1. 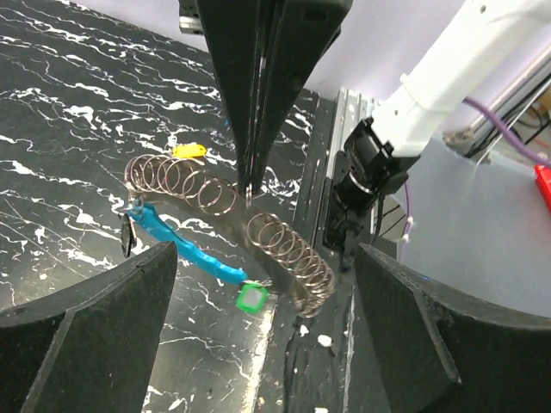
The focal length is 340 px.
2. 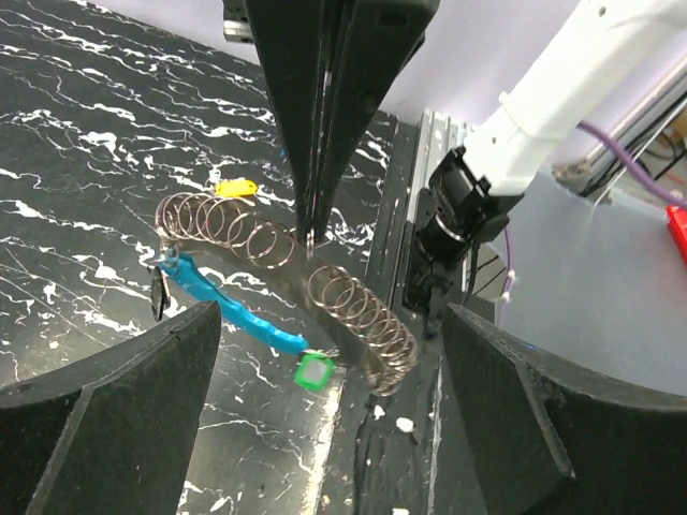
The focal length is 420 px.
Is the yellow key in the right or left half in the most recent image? Left.
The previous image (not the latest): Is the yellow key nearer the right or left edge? Left.
